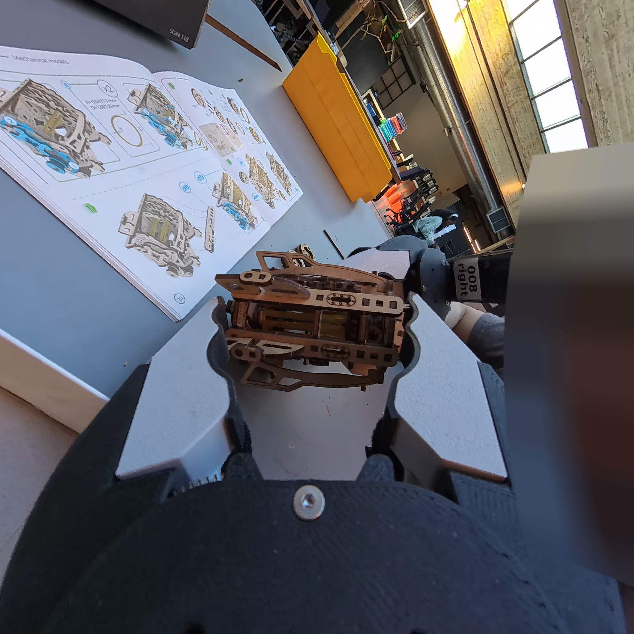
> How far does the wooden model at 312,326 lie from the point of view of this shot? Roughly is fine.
13 centimeters
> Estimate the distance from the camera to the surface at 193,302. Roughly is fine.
15 centimeters
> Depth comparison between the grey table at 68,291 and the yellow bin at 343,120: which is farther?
the yellow bin
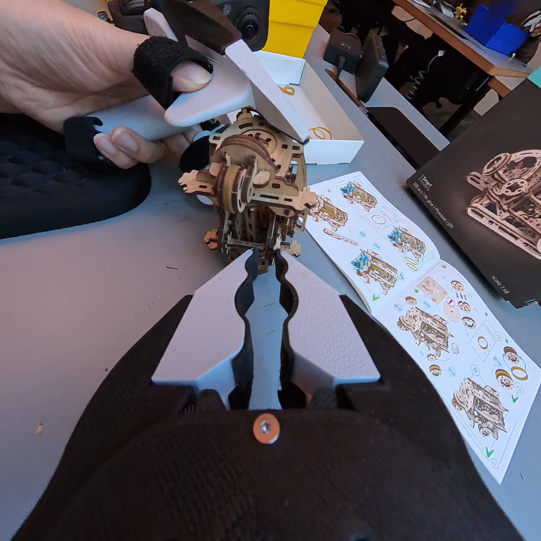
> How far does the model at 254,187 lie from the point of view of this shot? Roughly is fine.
11 centimeters
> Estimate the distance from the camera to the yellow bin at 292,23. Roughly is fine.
34 centimeters
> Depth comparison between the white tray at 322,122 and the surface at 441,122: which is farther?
the surface at 441,122
